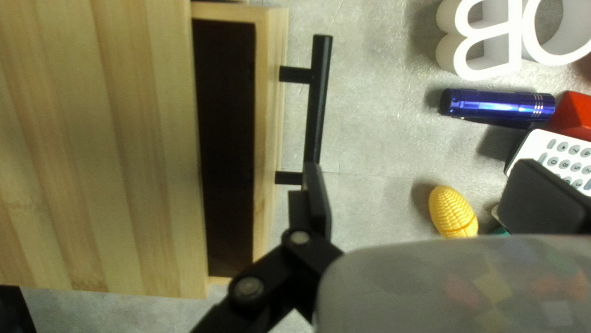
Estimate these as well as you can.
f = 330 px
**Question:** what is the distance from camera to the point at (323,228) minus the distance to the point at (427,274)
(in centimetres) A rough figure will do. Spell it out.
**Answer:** Four centimetres

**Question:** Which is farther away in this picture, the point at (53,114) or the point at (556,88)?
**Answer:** The point at (556,88)

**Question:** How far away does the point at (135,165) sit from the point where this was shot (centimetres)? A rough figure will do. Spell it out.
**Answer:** Sixteen centimetres

